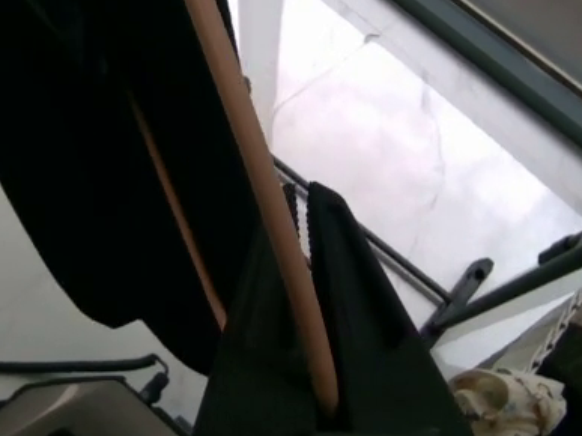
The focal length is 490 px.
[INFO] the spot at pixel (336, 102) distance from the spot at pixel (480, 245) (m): 0.5
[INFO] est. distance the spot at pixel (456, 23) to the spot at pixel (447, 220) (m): 0.6
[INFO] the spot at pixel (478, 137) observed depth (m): 1.3
